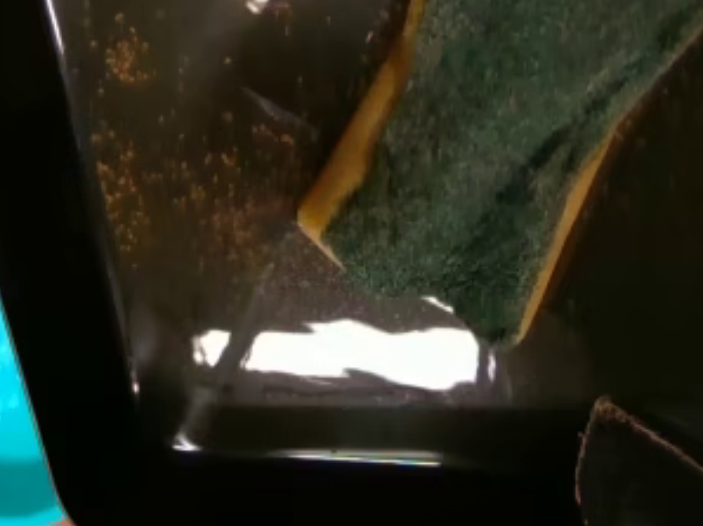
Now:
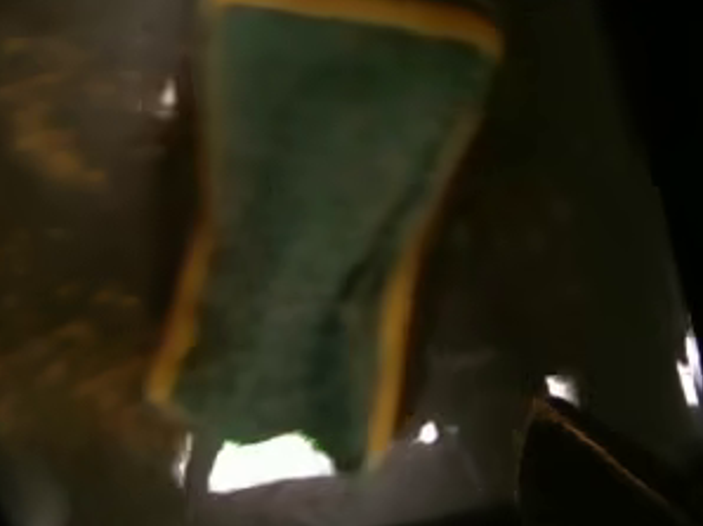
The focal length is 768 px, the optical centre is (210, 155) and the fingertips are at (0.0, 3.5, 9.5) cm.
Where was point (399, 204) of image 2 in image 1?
[619, 77]
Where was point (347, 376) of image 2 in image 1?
[518, 247]
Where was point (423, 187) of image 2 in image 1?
[648, 64]
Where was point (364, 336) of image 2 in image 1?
[547, 208]
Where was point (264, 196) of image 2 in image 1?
[481, 40]
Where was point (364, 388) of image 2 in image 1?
[534, 262]
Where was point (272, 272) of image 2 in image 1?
[474, 120]
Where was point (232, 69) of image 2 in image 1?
out of view
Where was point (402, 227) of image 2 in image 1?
[612, 103]
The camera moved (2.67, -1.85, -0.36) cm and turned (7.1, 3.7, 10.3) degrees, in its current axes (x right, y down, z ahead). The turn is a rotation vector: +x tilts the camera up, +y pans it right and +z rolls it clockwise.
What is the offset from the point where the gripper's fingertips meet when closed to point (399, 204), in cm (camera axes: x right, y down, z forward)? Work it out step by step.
Match in image 1: (619, 77)
Lens distortion: small
Corrected for the turn = (619, 77) rotated by (-7.1, -3.7, -10.3) degrees = (543, 108)
Shift in x = 543 − 399 = 144 px
Pixels from centre = 543 − 210 = 333 px
Depth = (focal length × move right − pixels from centre × move ahead) / shift = (768 × 2.67 − 333 × (-0.36)) / 144 = (2050.56 − (-119.88)) / 144 = 2170.44 / 144 = 15.1 cm
Right of the camera = (x − centre x) × depth / focal length = (399 − 210) × 15.1 / 768 = 3.7 cm
Down from the camera = (y − centre y) × depth / focal length = (204 − 155) × 15.1 / 768 = 1.0 cm
From the fingertips = (right, down, depth) − fingertips = (3.7, 1.0, 15.1) − (0.0, 3.5, 9.5) = (3.7, -2.5, 5.6) cm
Between the fingers? no
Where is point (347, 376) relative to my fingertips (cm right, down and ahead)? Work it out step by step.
Match in image 1: (518, 247)
Lens distortion: small
Corrected for the turn = (518, 247) rotated by (-7.1, -3.7, -10.3) degrees = (487, 289)
Shift in x = 487 − 347 = 140 px
Pixels from centre = 487 − 210 = 277 px
Depth = (focal length × move right − pixels from centre × move ahead) / shift = (768 × 2.67 − 277 × (-0.36)) / 140 = (2050.56 − (-99.72)) / 140 = 2150.28 / 140 = 15.4 cm
Right of the camera = (x − centre x) × depth / focal length = (347 − 210) × 15.4 / 768 = 2.7 cm
Down from the camera = (y − centre y) × depth / focal length = (376 − 155) × 15.4 / 768 = 4.4 cm
From the fingertips = (right, down, depth) − fingertips = (2.7, 4.4, 15.4) − (0.0, 3.5, 9.5) = (2.7, 0.9, 5.9) cm
Between the fingers? no
